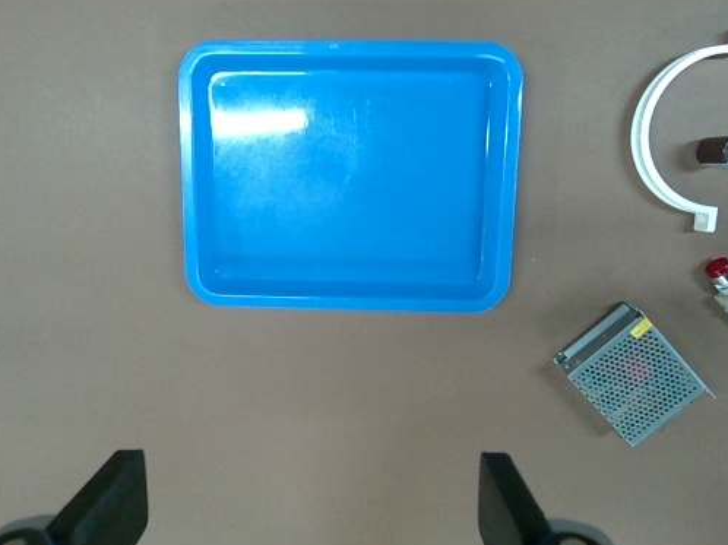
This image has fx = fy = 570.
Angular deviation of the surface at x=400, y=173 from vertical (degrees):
90
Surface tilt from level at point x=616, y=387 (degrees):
3
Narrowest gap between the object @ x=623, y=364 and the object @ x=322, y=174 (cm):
9
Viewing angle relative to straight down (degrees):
11
